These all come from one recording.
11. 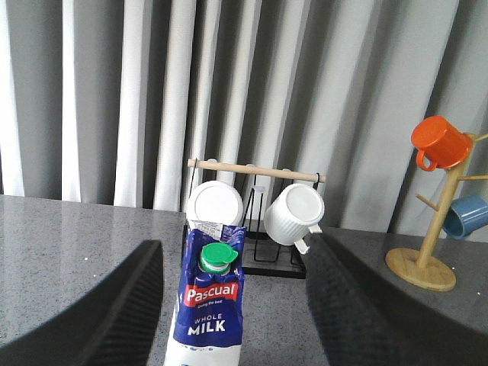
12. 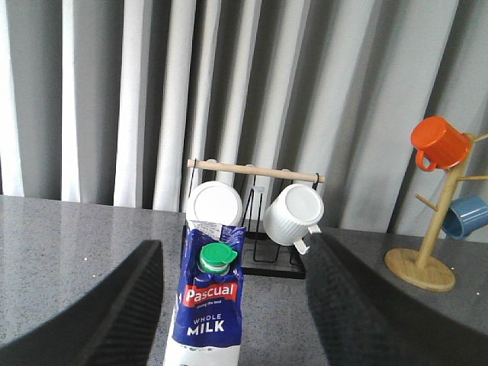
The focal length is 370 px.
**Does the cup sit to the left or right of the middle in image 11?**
Right

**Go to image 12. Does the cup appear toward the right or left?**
Right

